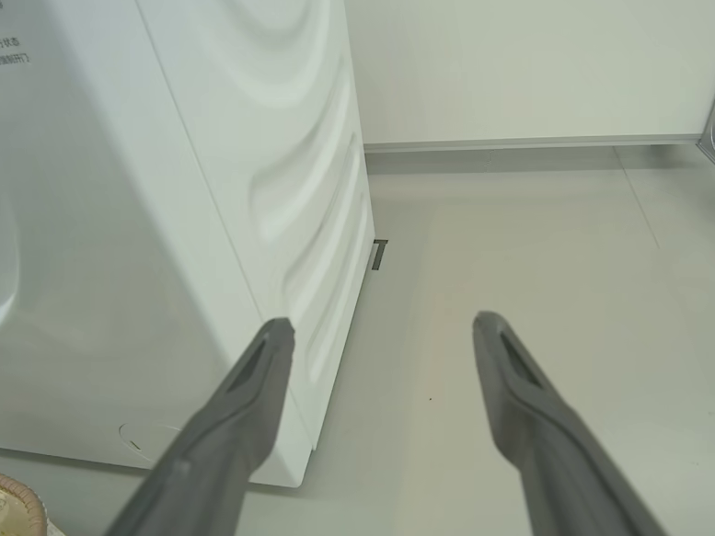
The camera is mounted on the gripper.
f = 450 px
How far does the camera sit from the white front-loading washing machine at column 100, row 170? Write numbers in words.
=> twenty-two centimetres
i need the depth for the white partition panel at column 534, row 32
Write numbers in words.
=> sixty-six centimetres
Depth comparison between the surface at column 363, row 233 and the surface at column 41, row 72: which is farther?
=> the surface at column 363, row 233
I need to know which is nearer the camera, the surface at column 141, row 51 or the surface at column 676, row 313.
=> the surface at column 141, row 51
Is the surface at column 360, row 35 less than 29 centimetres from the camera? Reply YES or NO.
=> NO
